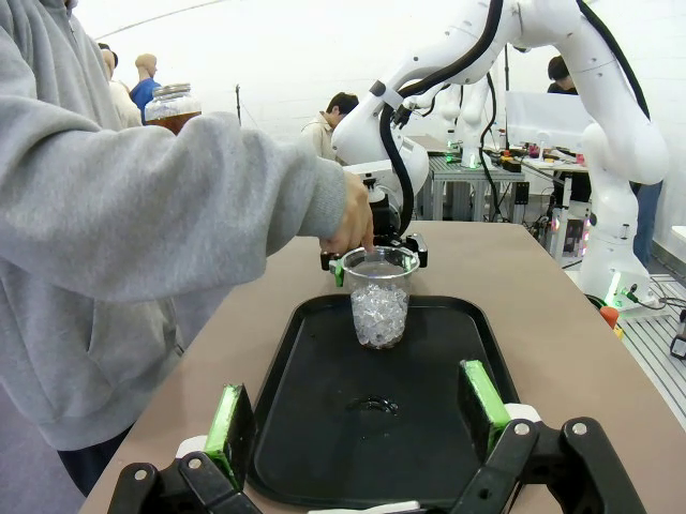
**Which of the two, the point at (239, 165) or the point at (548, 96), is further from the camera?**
The farther one is the point at (548, 96).

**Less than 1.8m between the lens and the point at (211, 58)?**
No.

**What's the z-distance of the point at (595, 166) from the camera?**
Its depth is about 0.69m.

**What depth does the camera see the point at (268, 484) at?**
Approximately 0.29m.

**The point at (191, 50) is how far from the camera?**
I'd say 3.43m.

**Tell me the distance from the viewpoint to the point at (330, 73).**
It's about 3.43m away.

